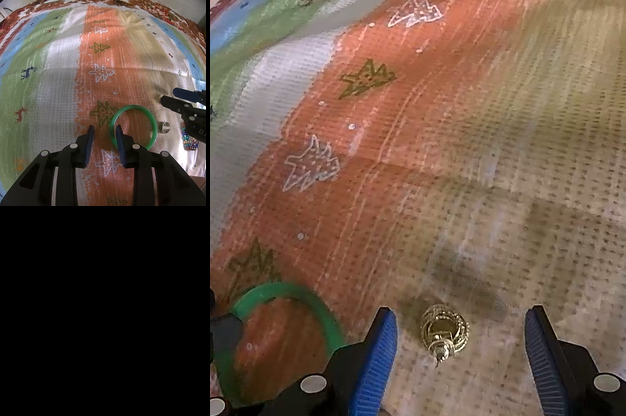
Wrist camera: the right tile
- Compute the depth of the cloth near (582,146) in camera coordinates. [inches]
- Roughly 5.8 inches.
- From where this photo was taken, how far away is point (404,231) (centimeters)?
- Roughly 15.4 centimeters.
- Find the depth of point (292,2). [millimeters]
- Roughly 308 millimeters.
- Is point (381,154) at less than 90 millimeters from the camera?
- No.
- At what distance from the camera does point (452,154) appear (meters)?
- Roughly 0.165 meters.
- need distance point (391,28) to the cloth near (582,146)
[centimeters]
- Roughly 16.2 centimeters.
